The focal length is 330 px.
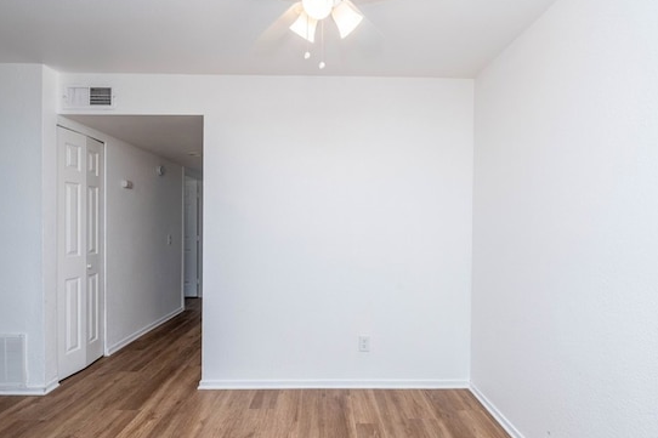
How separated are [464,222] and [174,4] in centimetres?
237

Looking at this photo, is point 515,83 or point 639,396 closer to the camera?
point 639,396

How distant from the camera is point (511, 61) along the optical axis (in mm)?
2139

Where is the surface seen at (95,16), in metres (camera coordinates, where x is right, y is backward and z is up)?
(-1.31, -1.87, 1.13)

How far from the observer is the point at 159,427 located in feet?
6.60

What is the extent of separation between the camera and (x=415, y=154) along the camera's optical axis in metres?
2.63

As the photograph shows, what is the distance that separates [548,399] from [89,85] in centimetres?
372

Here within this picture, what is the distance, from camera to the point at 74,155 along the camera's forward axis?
2.82m

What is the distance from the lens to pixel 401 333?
2592mm

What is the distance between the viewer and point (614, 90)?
1.38 meters

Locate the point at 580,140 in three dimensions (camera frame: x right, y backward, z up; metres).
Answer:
(1.16, -1.54, 0.36)

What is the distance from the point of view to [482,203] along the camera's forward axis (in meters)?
2.46

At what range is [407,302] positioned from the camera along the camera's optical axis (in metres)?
2.60

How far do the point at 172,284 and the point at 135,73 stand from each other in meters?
2.94

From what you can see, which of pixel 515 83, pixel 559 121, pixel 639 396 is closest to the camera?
pixel 639 396

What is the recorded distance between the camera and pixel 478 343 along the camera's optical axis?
2455mm

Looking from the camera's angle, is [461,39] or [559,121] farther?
[461,39]

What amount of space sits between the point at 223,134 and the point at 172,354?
2212 millimetres

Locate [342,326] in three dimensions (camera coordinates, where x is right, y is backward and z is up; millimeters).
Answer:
(110, -2587, -863)

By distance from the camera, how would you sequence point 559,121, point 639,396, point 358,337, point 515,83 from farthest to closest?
point 358,337, point 515,83, point 559,121, point 639,396

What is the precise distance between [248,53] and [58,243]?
6.86 ft

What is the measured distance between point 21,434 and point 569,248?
326cm

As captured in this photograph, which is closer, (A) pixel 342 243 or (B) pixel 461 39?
(B) pixel 461 39
